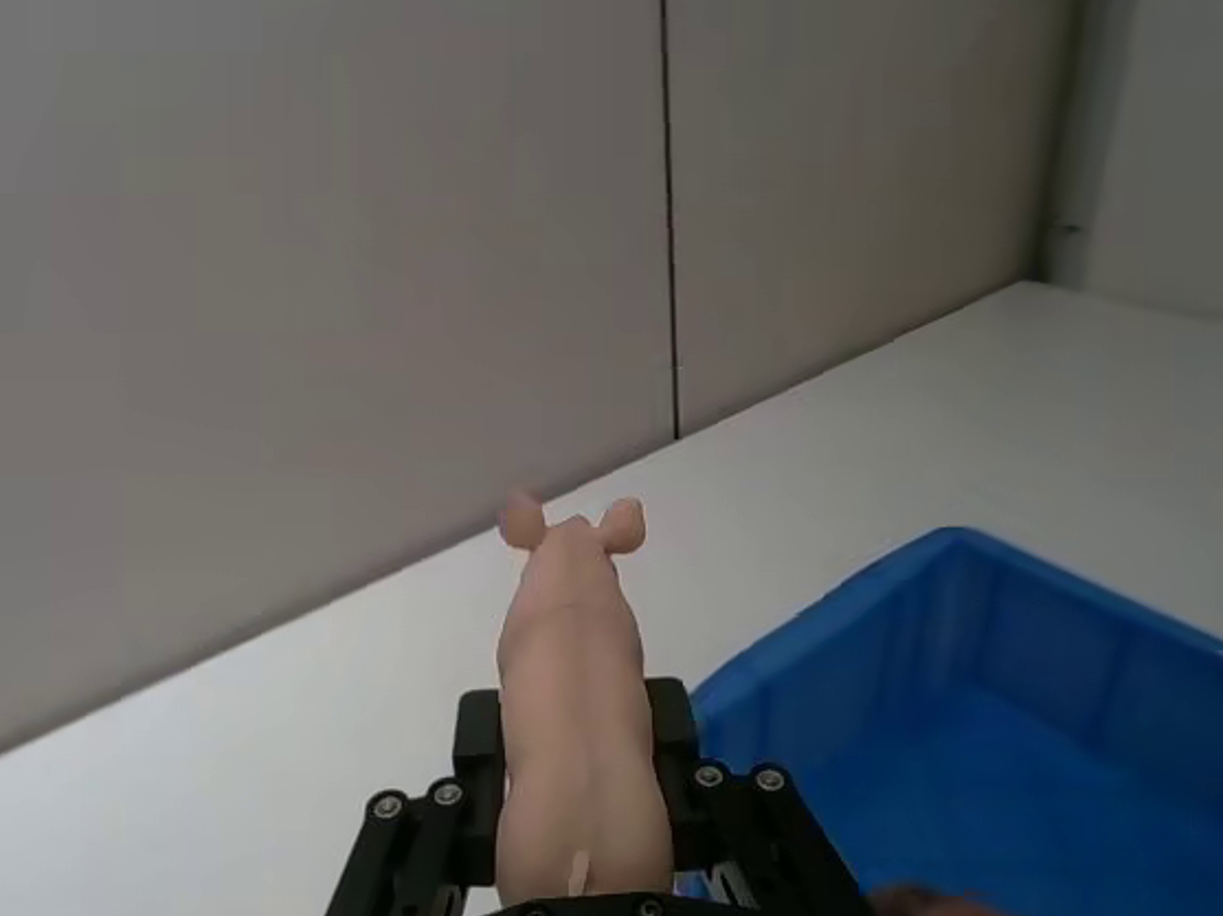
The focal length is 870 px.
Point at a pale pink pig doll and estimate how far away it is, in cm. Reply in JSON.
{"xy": [582, 824], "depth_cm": 14.4}
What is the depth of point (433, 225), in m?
0.424
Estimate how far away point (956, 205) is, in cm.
68.2
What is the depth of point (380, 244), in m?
0.412
